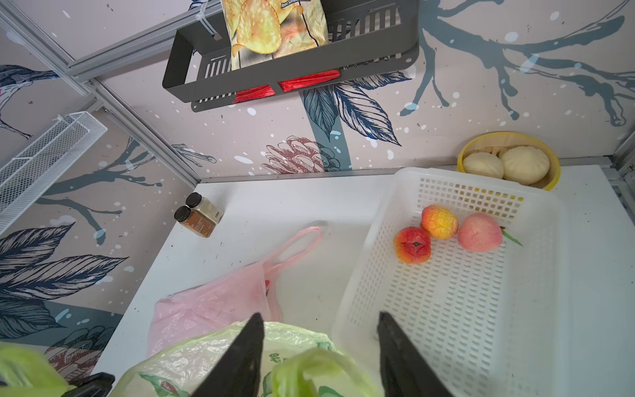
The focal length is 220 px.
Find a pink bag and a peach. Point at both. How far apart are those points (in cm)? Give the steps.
Pink bag: at (201, 309), depth ≈ 52.3 cm
Peach: at (413, 248), depth ≈ 40.8 cm
Gap across the image ≈ 47.5 cm
Depth gap = 52.3 − 40.8 = 11.5 cm
Distance = √(gap across the image² + depth gap²) = √(47.5² + 11.5²) = 48.9 cm
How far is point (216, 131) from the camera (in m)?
0.690
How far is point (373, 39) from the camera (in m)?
0.257
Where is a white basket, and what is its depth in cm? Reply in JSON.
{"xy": [479, 309], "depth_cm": 37.9}
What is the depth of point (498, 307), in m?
0.373
